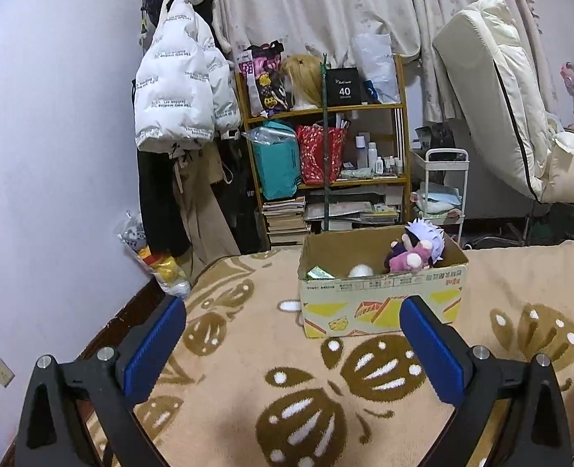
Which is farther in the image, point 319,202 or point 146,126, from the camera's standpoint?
point 319,202

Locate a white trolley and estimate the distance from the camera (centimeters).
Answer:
(443, 193), 95.8 centimeters

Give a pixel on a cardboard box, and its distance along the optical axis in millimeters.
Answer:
(385, 302), 321 millimeters

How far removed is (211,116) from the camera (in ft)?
2.61

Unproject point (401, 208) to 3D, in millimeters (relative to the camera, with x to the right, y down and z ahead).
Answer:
(541, -117, 1138)

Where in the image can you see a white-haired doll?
[424, 237]

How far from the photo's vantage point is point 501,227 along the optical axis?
1170 mm

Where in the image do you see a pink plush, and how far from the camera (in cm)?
[410,260], 29.6 cm

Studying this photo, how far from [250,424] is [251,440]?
2.4 cm

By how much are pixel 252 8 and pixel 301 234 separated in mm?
1192

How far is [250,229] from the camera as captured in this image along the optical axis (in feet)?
4.16

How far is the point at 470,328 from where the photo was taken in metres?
0.31

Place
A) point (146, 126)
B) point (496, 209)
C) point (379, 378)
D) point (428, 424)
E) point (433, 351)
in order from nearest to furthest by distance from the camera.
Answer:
point (433, 351) < point (428, 424) < point (379, 378) < point (146, 126) < point (496, 209)

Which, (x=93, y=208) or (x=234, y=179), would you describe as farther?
(x=234, y=179)

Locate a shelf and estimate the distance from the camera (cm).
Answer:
[370,181], 105.8 cm

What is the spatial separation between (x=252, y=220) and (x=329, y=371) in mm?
1002

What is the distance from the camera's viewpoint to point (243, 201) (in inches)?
49.03

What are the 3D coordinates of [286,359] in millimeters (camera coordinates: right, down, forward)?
(-1, 179, 336)

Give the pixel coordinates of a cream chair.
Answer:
[519,118]

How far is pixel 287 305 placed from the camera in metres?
0.45

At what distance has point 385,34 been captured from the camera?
33.28 inches

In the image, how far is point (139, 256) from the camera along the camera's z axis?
1.01m

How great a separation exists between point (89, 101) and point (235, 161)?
2.645ft
